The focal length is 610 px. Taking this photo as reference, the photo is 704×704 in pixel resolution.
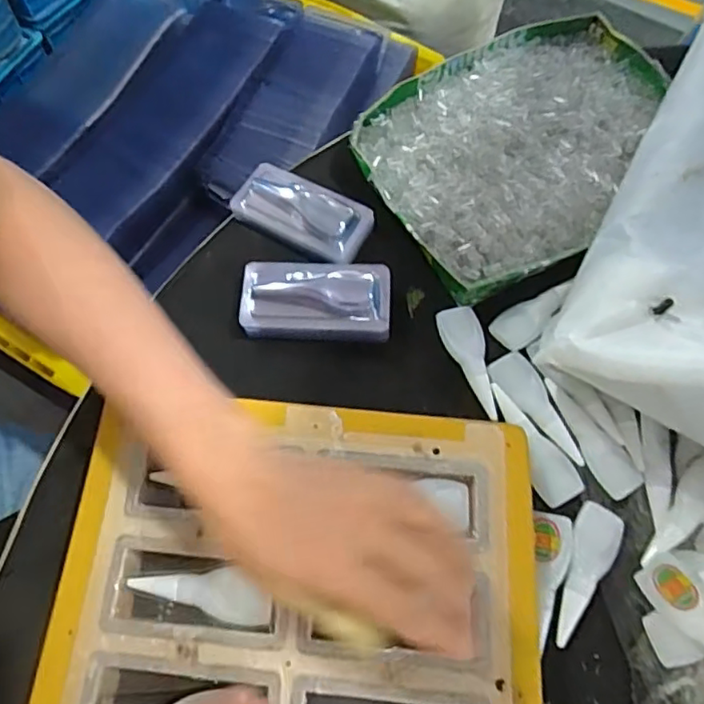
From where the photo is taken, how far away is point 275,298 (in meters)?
0.448

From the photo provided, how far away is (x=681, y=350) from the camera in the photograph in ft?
1.155

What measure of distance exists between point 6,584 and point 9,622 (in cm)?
2.3

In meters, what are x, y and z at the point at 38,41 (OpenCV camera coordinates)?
(-0.381, -0.378, 0.683)

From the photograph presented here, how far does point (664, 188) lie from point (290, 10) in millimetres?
514

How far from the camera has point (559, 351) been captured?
399 millimetres

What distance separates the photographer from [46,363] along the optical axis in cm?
60.3

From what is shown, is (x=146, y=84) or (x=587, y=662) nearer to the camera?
(x=587, y=662)

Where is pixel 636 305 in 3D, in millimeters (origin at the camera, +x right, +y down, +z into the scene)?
(173, -31, 384)

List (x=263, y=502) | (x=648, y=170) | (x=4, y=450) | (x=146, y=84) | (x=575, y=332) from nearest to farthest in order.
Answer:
(x=263, y=502), (x=575, y=332), (x=648, y=170), (x=4, y=450), (x=146, y=84)

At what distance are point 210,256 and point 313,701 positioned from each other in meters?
0.321

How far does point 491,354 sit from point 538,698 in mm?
213

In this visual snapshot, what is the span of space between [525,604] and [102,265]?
315 millimetres

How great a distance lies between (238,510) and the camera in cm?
31.2

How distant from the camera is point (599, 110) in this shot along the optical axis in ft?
1.714

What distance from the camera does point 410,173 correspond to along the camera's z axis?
1.637 ft

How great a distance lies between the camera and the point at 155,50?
68.8 cm

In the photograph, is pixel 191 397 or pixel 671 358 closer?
pixel 191 397

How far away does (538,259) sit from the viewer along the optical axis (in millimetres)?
462

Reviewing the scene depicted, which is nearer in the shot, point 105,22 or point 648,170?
point 648,170

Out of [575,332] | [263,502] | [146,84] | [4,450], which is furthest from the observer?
[146,84]

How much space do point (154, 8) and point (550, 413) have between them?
2.282ft

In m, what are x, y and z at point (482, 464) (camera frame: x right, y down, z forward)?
(0.081, 0.069, 0.398)
